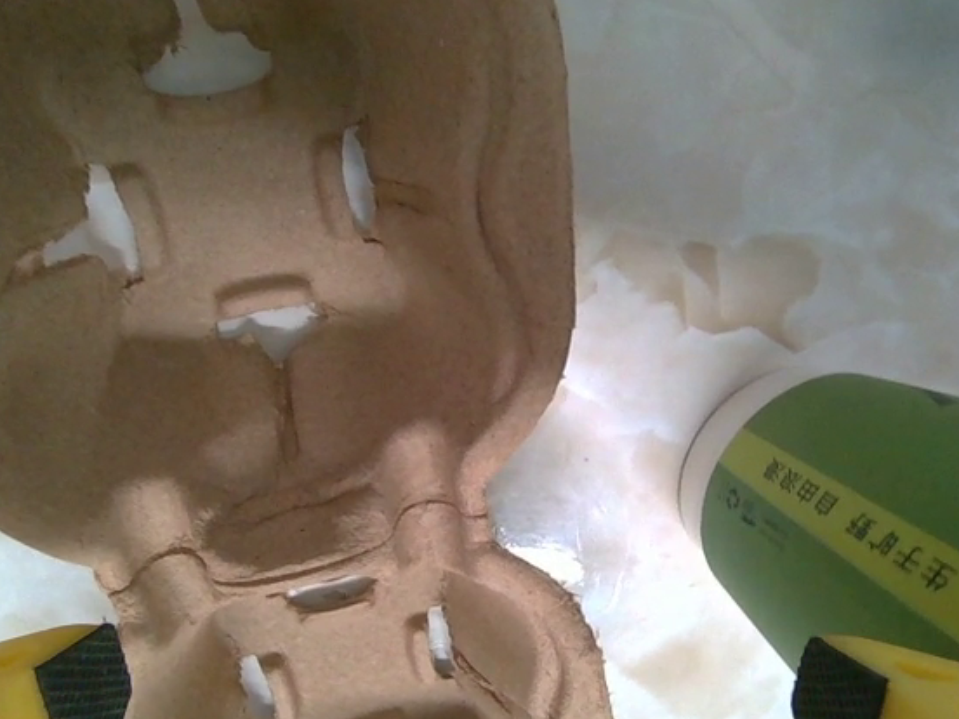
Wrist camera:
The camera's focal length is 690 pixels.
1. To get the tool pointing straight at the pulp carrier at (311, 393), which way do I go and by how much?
Jog 0.030 meters left and 0.016 meters up.
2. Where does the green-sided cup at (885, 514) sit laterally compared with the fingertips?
Close to 0.075 meters right.
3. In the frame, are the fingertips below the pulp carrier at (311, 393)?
Yes.
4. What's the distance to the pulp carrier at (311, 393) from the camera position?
About 0.136 meters.
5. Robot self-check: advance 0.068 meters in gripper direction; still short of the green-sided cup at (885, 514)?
No.
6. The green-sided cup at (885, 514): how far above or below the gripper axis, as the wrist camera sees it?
Approximately 0.004 meters up.
